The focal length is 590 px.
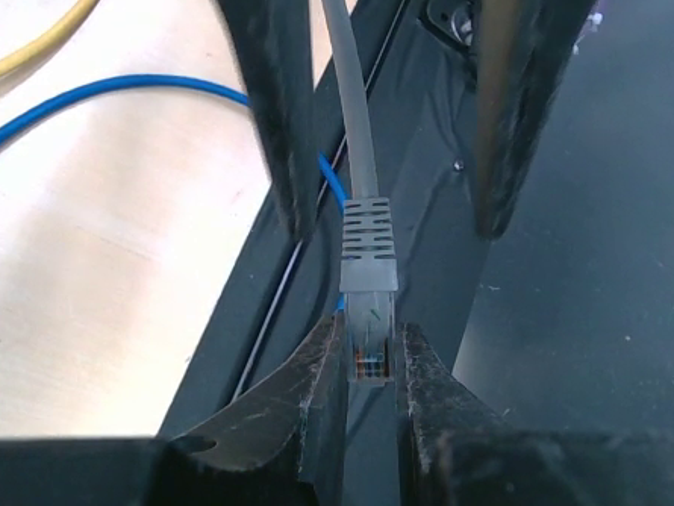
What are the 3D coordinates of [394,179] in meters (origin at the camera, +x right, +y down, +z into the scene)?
(0.038, -0.047, 0.382)

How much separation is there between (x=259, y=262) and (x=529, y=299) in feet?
0.661

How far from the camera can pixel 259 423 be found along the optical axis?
3.27 inches

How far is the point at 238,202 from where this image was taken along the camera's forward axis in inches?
13.36

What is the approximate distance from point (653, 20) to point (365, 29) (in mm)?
313

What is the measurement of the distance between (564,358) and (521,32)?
1.282 ft

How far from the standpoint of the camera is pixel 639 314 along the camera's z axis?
1.542 ft

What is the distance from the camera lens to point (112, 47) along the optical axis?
321 millimetres

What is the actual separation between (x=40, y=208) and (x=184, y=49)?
0.375ft

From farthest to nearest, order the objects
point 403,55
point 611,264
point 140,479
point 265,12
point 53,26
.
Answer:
1. point 611,264
2. point 403,55
3. point 53,26
4. point 265,12
5. point 140,479

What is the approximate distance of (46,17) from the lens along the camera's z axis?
31.0 centimetres

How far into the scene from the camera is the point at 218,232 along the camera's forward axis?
0.333 m

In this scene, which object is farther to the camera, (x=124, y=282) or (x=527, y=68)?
(x=124, y=282)

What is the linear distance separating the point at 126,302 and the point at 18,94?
0.111 metres

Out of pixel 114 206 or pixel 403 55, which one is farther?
pixel 403 55

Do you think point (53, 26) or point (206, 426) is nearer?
point (206, 426)

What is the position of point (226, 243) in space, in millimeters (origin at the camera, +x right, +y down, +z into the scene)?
(-60, -5, 334)

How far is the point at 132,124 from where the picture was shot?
0.320 metres

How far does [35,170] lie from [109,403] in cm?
11.8

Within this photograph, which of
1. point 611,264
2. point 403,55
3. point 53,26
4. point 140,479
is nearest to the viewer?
point 140,479

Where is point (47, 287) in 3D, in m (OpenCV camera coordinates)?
(-0.137, 0.016, 0.295)

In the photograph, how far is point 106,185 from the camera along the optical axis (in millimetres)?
311

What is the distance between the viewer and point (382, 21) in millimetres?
395
